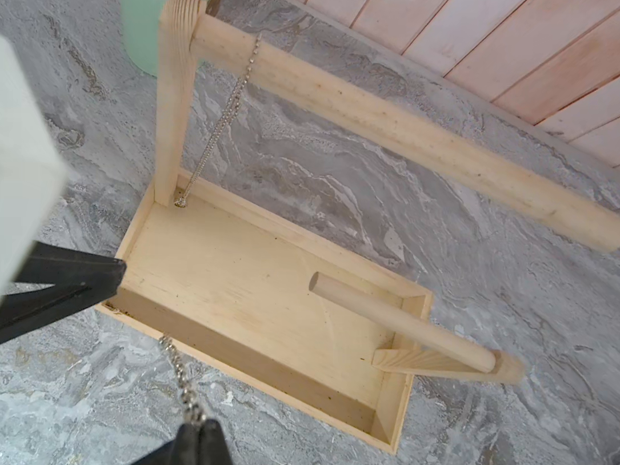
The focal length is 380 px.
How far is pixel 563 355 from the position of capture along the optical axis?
1.723ft

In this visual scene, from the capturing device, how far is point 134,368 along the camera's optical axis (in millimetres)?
341

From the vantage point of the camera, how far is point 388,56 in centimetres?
54.6

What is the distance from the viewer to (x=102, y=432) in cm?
31.8

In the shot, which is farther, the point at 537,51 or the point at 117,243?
the point at 537,51

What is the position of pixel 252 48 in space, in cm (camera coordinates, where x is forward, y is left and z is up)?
(17.6, 2.8, 8.0)

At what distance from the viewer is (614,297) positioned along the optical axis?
22.48 inches

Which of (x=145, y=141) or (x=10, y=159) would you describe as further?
(x=145, y=141)

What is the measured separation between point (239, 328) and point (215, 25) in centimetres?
28.4

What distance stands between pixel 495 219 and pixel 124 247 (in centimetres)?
43.6

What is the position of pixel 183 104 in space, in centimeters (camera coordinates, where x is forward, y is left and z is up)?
(22.6, 7.9, 7.5)

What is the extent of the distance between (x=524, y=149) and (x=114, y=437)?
0.58 m

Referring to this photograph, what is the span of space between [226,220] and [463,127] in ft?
1.08

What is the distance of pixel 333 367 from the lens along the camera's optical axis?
41.6 centimetres

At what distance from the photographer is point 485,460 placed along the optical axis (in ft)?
1.51

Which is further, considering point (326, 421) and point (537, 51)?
point (537, 51)

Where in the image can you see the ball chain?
[223,121]

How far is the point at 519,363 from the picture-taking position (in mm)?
304
